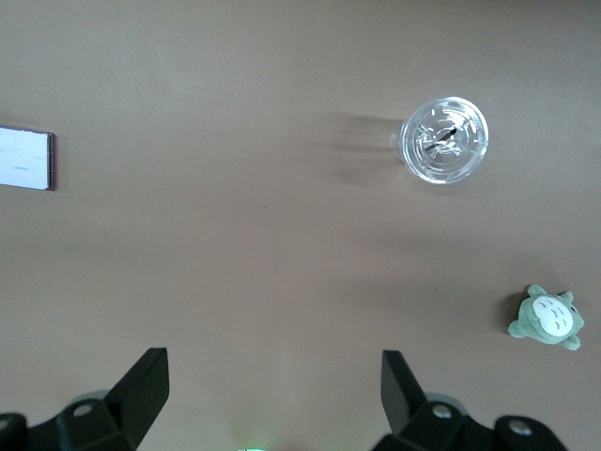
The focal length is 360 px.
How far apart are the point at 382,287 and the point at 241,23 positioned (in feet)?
1.50

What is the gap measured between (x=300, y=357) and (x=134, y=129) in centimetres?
46.1

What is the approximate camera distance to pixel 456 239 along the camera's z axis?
0.59 meters

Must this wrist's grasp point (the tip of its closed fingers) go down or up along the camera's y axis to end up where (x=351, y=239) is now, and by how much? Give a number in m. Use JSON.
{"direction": "up", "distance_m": 0.040}

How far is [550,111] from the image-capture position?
54.2cm

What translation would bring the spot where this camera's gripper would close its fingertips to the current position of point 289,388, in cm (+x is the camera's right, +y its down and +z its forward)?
(-1.3, 23.1, 48.7)

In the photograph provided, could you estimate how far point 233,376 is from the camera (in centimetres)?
64.5

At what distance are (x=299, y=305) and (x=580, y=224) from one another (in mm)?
478

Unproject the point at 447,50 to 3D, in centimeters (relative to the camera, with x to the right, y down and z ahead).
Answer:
(21.0, -25.6, 52.3)

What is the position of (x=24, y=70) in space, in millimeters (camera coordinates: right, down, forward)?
(-406, -228, 526)

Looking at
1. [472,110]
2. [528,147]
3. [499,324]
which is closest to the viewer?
[472,110]

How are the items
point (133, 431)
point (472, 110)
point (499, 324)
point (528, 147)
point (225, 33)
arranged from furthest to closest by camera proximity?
point (499, 324) > point (528, 147) > point (225, 33) > point (472, 110) > point (133, 431)

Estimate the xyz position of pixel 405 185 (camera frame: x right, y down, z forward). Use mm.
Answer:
(160, -65, 568)

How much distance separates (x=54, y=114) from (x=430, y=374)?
74.7cm

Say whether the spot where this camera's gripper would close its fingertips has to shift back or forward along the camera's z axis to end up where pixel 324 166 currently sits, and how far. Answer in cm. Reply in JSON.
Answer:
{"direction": "forward", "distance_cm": 39.7}

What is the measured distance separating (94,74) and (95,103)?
41 mm

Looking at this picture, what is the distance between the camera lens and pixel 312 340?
62.9 cm

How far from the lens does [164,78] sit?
1.738ft

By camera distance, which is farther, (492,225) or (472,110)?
(492,225)

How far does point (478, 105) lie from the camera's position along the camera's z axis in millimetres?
540

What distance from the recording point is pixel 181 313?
0.62 m

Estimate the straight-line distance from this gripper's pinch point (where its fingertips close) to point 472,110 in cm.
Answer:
36.4

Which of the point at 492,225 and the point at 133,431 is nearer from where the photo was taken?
the point at 133,431

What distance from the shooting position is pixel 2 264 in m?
0.59

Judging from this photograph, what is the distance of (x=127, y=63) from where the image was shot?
0.53 m

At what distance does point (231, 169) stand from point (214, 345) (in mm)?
305
